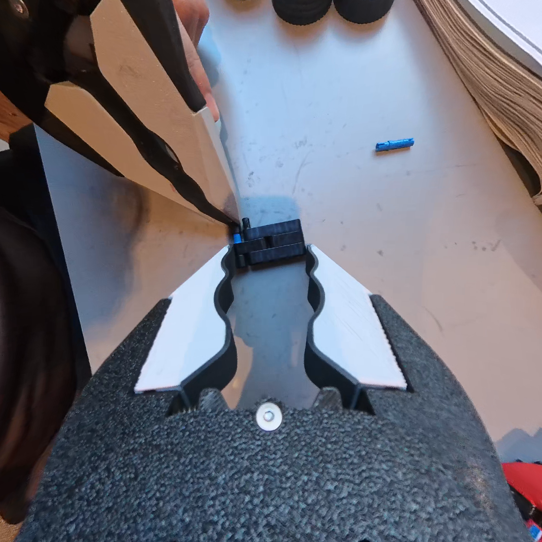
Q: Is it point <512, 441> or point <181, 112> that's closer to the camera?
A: point <181, 112>
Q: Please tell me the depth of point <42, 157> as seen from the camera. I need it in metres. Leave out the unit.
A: 0.169
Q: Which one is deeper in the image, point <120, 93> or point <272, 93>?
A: point <272, 93>
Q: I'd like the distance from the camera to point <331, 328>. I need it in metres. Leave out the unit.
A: 0.079
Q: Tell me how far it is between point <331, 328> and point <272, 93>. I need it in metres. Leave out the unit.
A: 0.170
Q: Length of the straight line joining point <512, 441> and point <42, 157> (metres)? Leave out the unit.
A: 0.371
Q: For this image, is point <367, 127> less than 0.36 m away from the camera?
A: yep
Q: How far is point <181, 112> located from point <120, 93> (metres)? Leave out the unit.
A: 0.026
